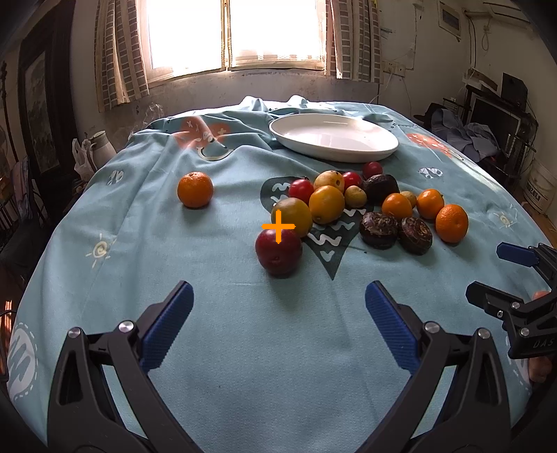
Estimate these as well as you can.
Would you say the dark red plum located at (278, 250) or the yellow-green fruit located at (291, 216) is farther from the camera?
the yellow-green fruit
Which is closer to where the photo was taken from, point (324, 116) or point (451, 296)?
point (451, 296)
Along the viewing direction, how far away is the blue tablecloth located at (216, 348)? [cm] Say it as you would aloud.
thirteen centimetres
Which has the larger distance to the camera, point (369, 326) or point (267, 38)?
point (267, 38)
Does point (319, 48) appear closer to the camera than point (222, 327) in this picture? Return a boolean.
false
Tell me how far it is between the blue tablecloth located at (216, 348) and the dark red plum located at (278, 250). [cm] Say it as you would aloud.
nine centimetres
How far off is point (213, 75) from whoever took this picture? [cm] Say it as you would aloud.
ninety-four centimetres
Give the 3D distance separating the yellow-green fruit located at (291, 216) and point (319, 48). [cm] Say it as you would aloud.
one hundred twenty-two centimetres
